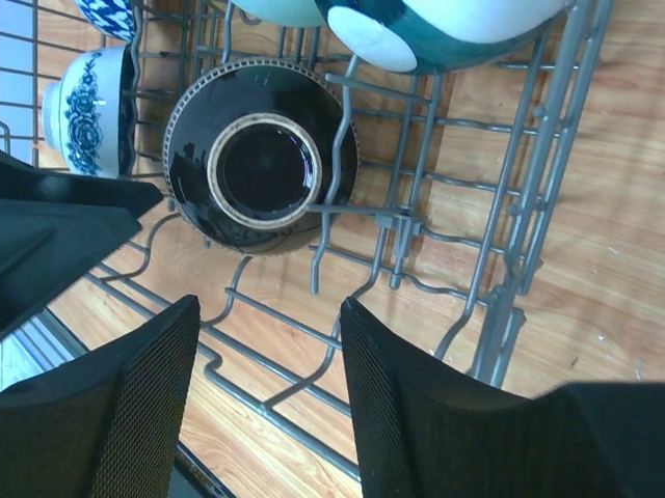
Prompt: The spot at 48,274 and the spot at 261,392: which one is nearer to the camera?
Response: spot at 48,274

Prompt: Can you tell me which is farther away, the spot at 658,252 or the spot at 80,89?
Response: spot at 80,89

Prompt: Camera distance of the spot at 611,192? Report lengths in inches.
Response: 8.2

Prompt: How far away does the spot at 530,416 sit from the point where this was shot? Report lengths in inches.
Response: 1.7

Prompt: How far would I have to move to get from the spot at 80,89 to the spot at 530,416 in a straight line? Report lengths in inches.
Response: 12.8

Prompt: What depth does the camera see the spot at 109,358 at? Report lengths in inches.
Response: 3.4

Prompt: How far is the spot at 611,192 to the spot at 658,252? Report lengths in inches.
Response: 1.2

